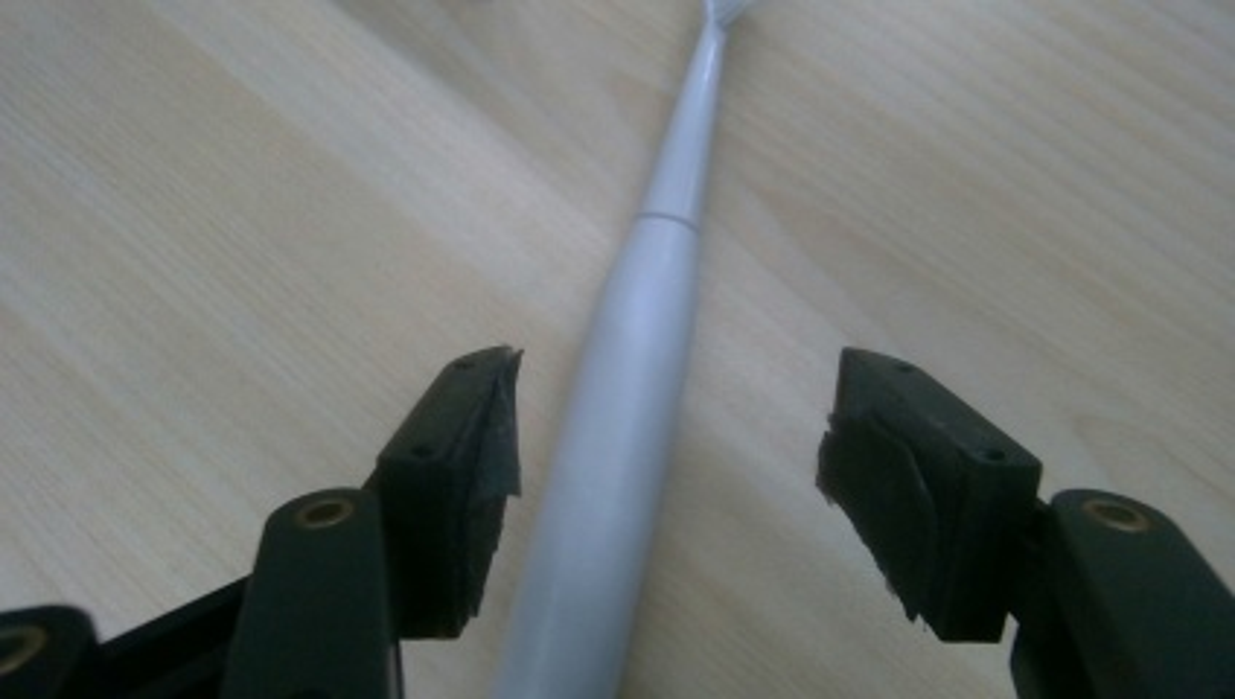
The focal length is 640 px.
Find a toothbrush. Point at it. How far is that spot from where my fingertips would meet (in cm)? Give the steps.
Where the fingertips would meet: pixel (666, 386), depth ≈ 11.2 cm
Toothbrush: pixel (572, 618), depth ≈ 13.2 cm
Forward = object depth - fingertip depth = 13.2 - 11.2 = 2.0 cm
Right of the fingertips ≈ -1.8 cm
Down from the fingertips ≈ 5.0 cm
Total distance = sqrt(forward^2 + right^2 + down^2) = sqrt(2.0^2 + (-1.8)^2 + 5.0^2) = 5.7 cm
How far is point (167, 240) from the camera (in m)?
0.17
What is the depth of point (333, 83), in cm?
17.4
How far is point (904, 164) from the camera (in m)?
0.17
